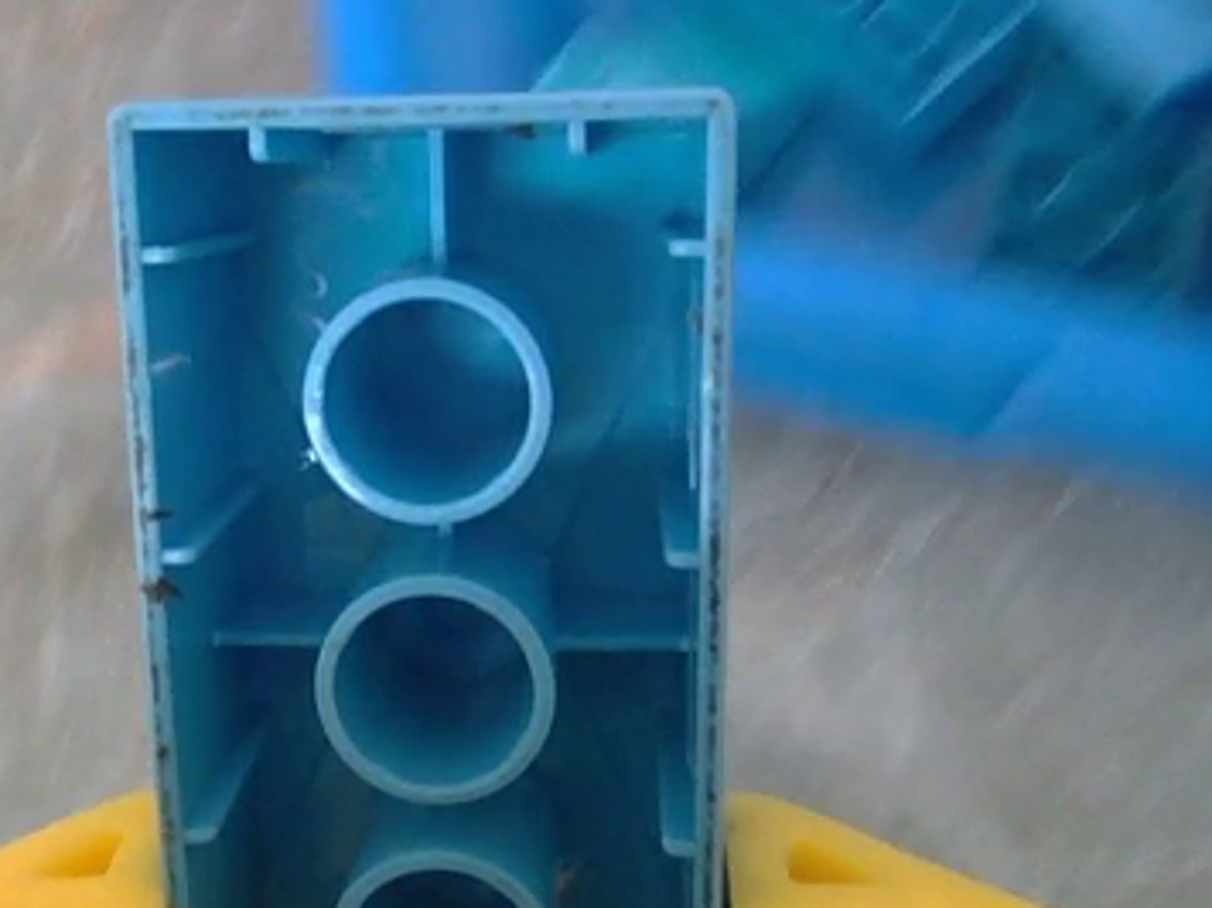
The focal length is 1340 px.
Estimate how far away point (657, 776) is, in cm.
8.7
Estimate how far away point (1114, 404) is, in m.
0.19
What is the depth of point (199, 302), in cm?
8.5
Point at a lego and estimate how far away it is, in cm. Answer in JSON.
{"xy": [428, 325], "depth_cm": 8.8}
